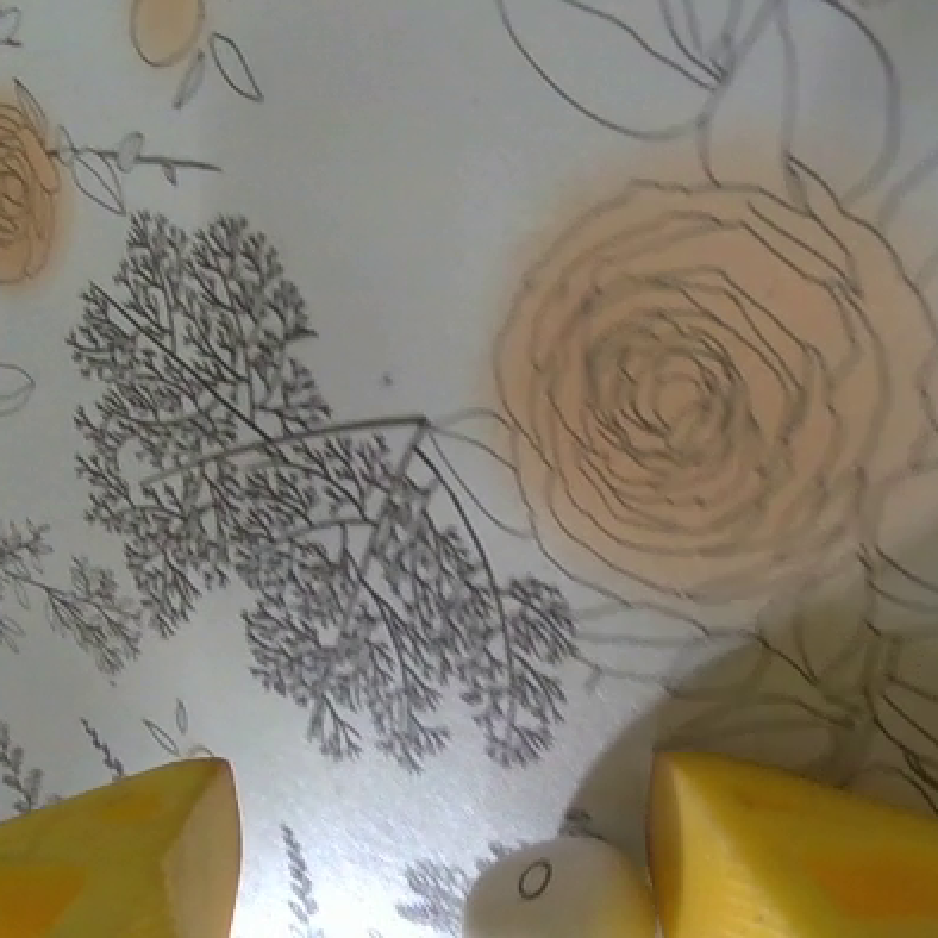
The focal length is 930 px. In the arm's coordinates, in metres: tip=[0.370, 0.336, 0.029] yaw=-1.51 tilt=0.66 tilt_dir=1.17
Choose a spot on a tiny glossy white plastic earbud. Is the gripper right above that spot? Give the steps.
Tiny glossy white plastic earbud: at (558, 924)
Going straight down, the gripper lands at: (511, 747)
Error right in the image ~ 0.010 m
Error up in the image ~ -0.013 m
Image right, in the arm's axes = (cos(yaw), sin(yaw)) = (cos(-1.51), sin(-1.51)) = (0.061, -0.998)
Image up, in the arm's axes = (-sin(yaw), cos(yaw)) = (0.998, 0.061)
Move = error right * image right + error up * image up = 0.010 * (0.061, -0.998) + (-0.013) * (0.998, 0.061) = (-0.012, -0.011) m
Target = tip + move = (0.370, 0.336) + (-0.012, -0.011) = (0.358, 0.325) m
Length of the move = sqrt((-0.012)**2 + (-0.011)**2) = 0.016 m
Lined up (within 0.02 m)? 0.016 < 0.02, so yes
